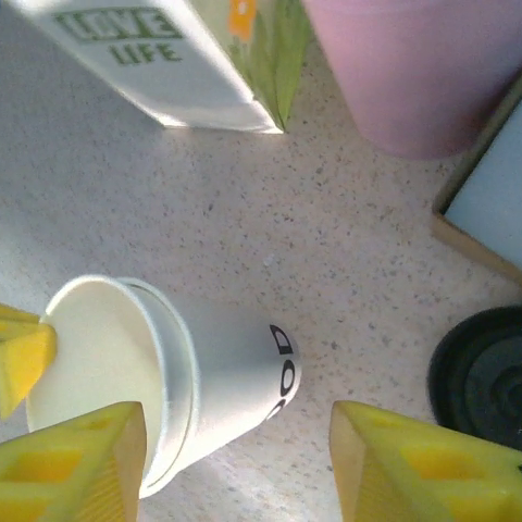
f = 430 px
Question: Is the lid at (512, 371)'s pixel column index in the image lower than the cup at (198, 375)'s?
A) yes B) no
Answer: B

Question: If a cursor that belongs on the cup at (198, 375) sat on the lid at (512, 371) instead, which way would it be off, right or left?
A) left B) right
Answer: B

